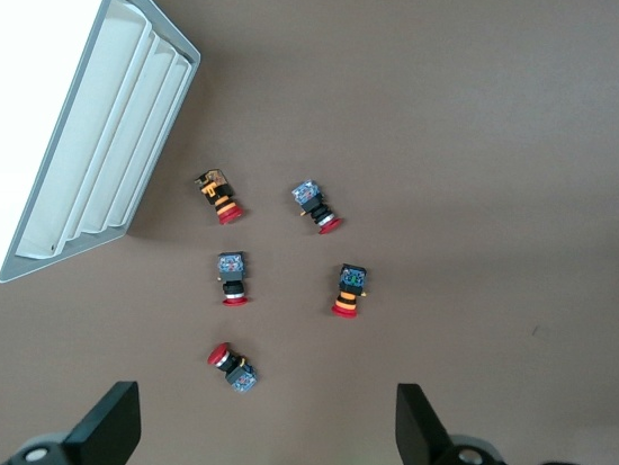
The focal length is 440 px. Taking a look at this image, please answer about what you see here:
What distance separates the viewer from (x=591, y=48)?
0.624 metres

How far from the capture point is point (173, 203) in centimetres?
64.2

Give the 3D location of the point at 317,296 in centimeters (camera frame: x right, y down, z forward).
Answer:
(1.2, 9.9, 66.8)

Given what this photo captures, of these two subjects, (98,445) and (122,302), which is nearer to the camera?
(98,445)

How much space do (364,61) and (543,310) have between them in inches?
18.24

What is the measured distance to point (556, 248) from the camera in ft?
2.185

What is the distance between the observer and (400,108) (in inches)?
24.77

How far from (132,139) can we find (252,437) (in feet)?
1.639

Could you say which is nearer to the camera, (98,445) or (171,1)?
(98,445)

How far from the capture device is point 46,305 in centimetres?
66.2

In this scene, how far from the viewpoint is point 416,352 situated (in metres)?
0.686

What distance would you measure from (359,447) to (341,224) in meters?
0.372

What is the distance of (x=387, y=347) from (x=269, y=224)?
266 millimetres

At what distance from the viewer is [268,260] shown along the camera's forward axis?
658 mm

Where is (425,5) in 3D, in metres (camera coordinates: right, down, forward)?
(0.160, -0.312, 0.609)

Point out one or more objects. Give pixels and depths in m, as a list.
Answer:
- white slotted rack [101, 125]: 0.422 m
- brown table [472, 103]: 0.631 m

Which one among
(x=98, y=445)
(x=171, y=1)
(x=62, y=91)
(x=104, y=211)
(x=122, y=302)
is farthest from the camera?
(x=122, y=302)

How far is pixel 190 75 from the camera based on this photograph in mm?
605
